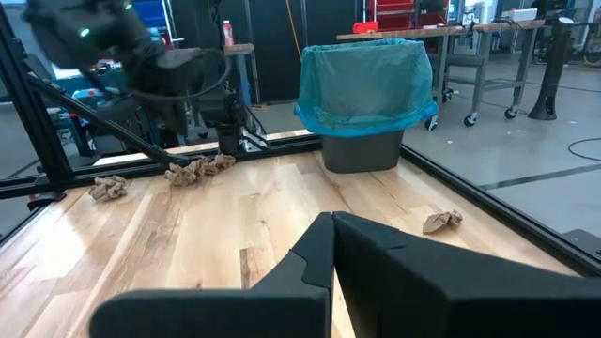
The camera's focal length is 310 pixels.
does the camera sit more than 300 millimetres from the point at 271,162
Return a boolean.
true
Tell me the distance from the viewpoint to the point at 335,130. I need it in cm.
Roughly 53.9 centimetres from the viewpoint.
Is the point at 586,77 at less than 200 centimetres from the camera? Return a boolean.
false
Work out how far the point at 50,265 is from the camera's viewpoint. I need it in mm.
About 416 millimetres from the camera.
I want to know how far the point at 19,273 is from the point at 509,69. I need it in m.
Around 4.606 metres, point to point.
